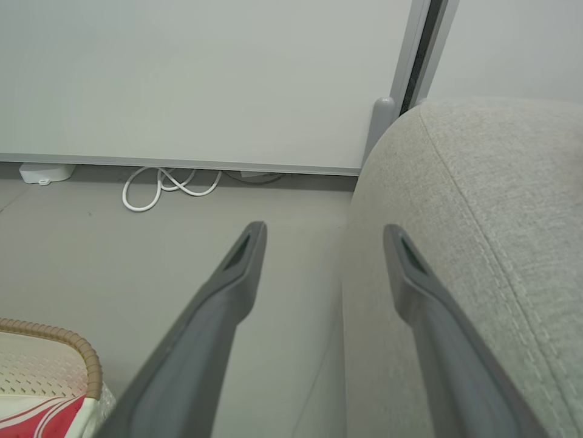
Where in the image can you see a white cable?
(166,185)

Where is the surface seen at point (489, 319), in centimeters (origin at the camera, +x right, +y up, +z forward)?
(8.6, -4.4, 11.9)

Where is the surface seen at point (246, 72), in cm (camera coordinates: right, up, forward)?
(-7.8, 25.3, 52.0)

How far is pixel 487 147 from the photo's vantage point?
0.626 feet

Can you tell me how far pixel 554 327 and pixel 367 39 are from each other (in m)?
0.506

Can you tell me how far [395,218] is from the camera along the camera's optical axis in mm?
214

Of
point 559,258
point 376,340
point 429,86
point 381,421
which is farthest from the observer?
point 429,86

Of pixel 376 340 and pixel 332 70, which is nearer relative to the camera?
pixel 376 340

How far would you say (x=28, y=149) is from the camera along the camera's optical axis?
63.7 centimetres

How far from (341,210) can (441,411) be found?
0.616 meters

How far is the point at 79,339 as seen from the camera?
28.5 cm

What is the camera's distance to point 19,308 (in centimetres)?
48.1

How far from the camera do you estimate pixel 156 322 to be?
46.7 cm

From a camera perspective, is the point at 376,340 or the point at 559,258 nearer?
the point at 559,258

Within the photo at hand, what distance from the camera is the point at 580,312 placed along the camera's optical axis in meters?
0.099

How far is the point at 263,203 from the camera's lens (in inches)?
26.52

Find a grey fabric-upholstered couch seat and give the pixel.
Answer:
(518, 244)

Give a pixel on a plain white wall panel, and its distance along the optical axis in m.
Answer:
(184,73), 0.526 m

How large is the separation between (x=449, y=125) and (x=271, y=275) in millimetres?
388

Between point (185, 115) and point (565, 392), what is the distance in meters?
0.625
